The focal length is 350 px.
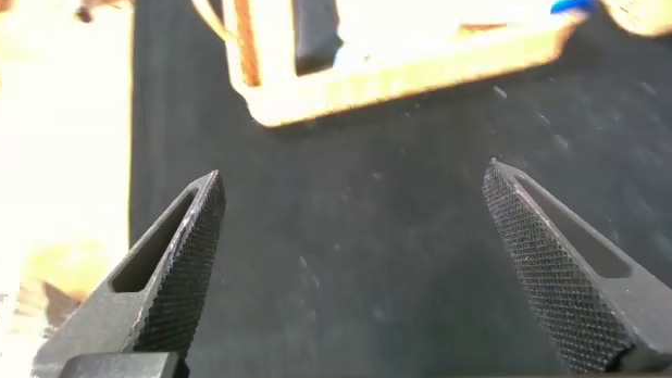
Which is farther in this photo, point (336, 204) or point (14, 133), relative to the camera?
point (14, 133)

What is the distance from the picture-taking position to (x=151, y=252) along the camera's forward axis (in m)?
0.085

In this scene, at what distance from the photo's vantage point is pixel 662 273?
0.347m

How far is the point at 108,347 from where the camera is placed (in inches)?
2.46

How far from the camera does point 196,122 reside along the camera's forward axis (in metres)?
0.478

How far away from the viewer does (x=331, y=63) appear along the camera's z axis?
439mm

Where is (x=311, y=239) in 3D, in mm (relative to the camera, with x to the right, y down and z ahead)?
(-28, 57, 399)

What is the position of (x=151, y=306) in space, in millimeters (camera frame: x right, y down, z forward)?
(-38, 24, 71)

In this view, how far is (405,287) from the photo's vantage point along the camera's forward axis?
0.368 m

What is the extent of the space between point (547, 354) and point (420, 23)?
420 millimetres

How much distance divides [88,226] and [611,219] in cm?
155.9

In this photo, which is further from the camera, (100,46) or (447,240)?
(100,46)

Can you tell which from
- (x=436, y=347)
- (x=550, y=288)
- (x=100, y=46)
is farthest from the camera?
(x=100, y=46)

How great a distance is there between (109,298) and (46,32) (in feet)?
7.805

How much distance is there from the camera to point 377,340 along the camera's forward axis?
0.352 meters

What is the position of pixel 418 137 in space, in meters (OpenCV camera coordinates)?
(0.100, -0.063, 0.431)

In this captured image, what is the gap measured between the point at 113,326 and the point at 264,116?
0.393 m

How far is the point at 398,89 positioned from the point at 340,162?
0.116 meters

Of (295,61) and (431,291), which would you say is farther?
(295,61)

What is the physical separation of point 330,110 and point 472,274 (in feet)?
0.838

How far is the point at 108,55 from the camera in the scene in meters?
1.646

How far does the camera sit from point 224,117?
0.475 meters

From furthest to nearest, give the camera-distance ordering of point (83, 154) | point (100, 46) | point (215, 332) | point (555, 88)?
point (100, 46) > point (83, 154) > point (555, 88) > point (215, 332)
